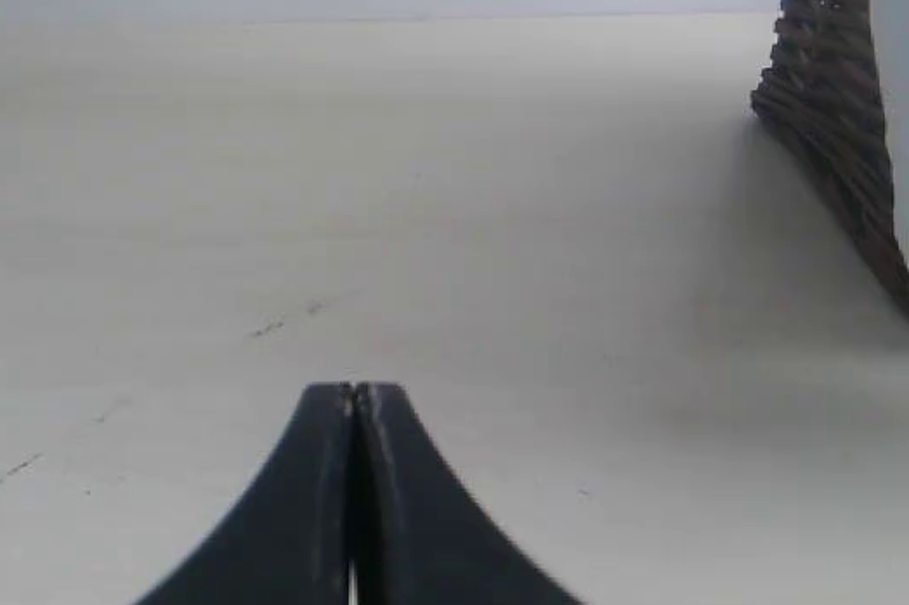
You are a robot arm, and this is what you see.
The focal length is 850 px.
The wicker basket at 817,99 lies ahead of the gripper tips, along the gripper axis, by 33.6 cm.
With respect to the fingers, the wicker basket at 817,99 is located on the right.
